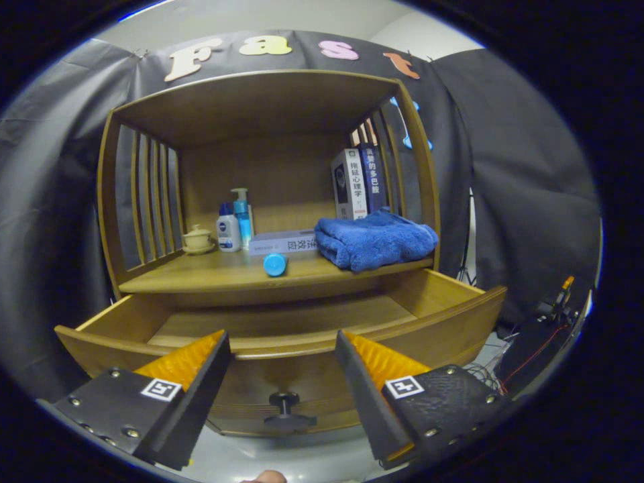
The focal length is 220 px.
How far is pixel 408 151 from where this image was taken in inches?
29.70

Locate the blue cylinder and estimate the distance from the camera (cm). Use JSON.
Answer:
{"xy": [275, 263], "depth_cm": 29.8}

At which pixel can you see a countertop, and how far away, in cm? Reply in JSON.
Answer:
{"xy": [200, 275], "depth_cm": 32.2}

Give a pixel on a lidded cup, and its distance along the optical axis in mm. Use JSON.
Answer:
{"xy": [198, 239], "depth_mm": 497}

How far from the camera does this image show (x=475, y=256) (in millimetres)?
946

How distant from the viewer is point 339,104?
0.411 meters

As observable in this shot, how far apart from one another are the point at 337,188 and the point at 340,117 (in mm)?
230

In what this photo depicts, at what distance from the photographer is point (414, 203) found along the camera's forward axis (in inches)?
30.95

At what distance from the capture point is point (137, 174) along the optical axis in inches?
12.24

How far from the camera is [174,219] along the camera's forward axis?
52.3cm

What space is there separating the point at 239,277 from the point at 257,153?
18.52 inches

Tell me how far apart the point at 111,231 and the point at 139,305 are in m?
0.154

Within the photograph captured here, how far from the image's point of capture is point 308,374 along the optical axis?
0.472 feet

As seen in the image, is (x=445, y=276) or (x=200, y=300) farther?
(x=200, y=300)

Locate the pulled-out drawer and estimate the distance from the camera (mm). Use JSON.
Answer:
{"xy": [281, 335], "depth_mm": 320}

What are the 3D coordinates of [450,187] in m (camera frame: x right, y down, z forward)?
(0.576, -0.272, 0.824)

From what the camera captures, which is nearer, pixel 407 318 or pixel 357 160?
pixel 407 318

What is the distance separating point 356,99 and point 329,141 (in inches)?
9.79

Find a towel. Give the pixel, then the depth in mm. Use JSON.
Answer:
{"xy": [374, 239], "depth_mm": 297}

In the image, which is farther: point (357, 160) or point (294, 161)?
point (294, 161)

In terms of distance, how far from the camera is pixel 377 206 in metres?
0.480

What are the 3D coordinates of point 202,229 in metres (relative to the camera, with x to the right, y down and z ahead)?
(-0.354, -0.046, 0.586)
